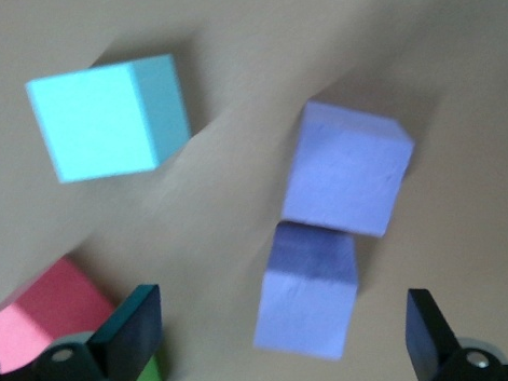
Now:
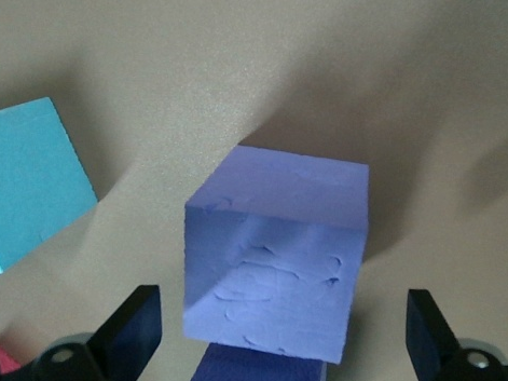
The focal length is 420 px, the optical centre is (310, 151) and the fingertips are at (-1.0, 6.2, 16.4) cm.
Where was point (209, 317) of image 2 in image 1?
[303, 202]
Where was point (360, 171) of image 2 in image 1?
[393, 121]
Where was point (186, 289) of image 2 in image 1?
[291, 182]
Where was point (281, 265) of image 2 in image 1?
[356, 167]
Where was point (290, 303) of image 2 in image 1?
[359, 193]
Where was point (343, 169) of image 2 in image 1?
[382, 120]
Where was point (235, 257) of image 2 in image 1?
[328, 160]
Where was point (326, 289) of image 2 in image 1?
[383, 183]
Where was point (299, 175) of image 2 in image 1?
[358, 119]
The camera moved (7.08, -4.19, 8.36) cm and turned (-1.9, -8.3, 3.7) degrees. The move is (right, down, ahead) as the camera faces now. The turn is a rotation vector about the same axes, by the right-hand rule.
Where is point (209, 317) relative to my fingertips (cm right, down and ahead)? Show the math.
In image 1: (303, 202)
Lens distortion: small
Corrected for the turn = (303, 202) rotated by (1.9, 8.3, -3.7) degrees = (367, 187)
Parallax in x = 367 - 209 = 158 px
Pixels from centre = 367 - 310 = 57 px
Depth = (focal length · move right - pixels from centre · move ahead) / parallax = (420 · 7.08 - 57 · 8.36) / 158 = (2973.6 - 476.52) / 158 = 2497.08 / 158 = 15.8 cm
Right of the camera = (x - centre x) · depth / focal length = (209 - 310) · 15.8 / 420 = -3.8 cm
Down from the camera = (y - centre y) · depth / focal length = (317 - 151) · 15.8 / 420 = 6.2 cm
From the fingertips = (right, down, depth) - fingertips = (-3.8, 6.2, 15.8) - (-1.0, 6.2, 16.4) = (-2.8, 0.0, -0.6) cm
Between the fingers? maybe
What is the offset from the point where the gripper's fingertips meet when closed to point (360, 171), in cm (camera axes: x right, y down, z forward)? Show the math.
In image 1: (393, 121)
Lens distortion: small
Corrected for the turn = (393, 121) rotated by (1.9, 8.3, -3.7) degrees = (456, 98)
Parallax in x = 456 - 360 = 96 px
Pixels from centre = 456 - 310 = 146 px
Depth = (focal length · move right - pixels from centre · move ahead) / parallax = (420 · 7.08 - 146 · 8.36) / 96 = (2973.6 - 1220.56) / 96 = 1753.04 / 96 = 18.3 cm
Right of the camera = (x - centre x) · depth / focal length = (360 - 310) · 18.3 / 420 = 2.2 cm
Down from the camera = (y - centre y) · depth / focal length = (171 - 151) · 18.3 / 420 = 0.9 cm
From the fingertips = (right, down, depth) - fingertips = (2.2, 0.9, 18.3) - (-1.0, 6.2, 16.4) = (3.2, -5.3, 1.9) cm
Between the fingers? no
